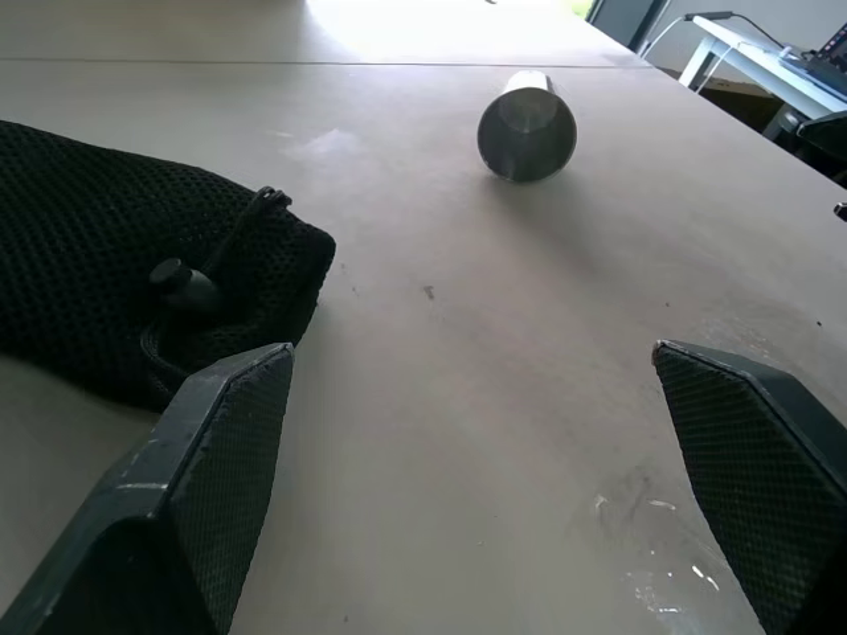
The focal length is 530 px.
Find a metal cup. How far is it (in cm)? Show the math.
Position in the image: (527, 126)
Edge pixels: (496, 174), (558, 96)
Size in the image = sqrt((558 - 496)**2 + (174 - 96)**2) = 100 px
True size ~ 5.5 cm
Distance from the camera = focal length * true size / size in the image = 530 * 5.5 / 100 = 29.1 cm
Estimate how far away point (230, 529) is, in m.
0.069
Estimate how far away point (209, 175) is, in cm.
18.0
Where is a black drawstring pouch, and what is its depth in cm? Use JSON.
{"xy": [93, 217], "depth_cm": 15.5}
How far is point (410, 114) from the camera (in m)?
0.336
